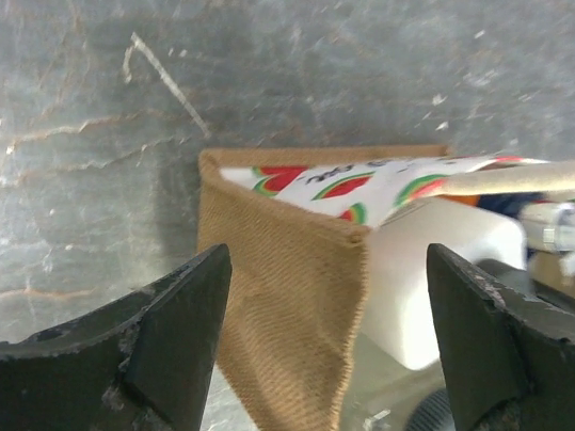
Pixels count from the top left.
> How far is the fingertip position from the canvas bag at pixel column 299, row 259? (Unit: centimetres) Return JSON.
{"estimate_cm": 2.9}
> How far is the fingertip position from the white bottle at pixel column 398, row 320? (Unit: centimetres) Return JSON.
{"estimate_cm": 4.0}
